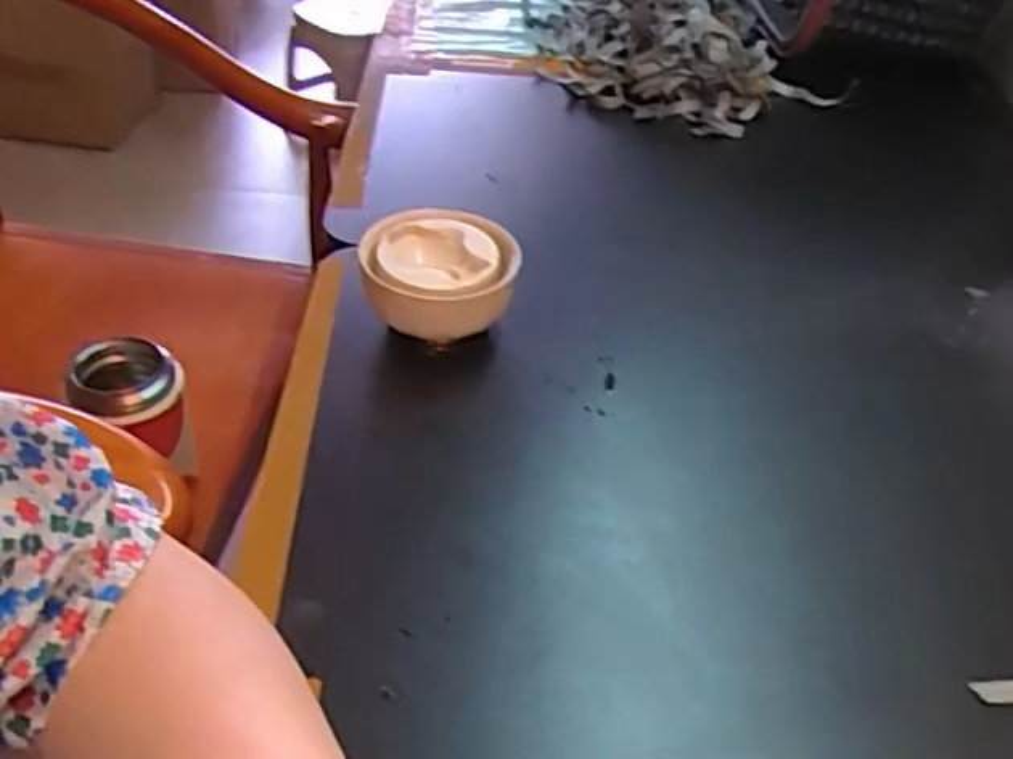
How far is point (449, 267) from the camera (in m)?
0.55
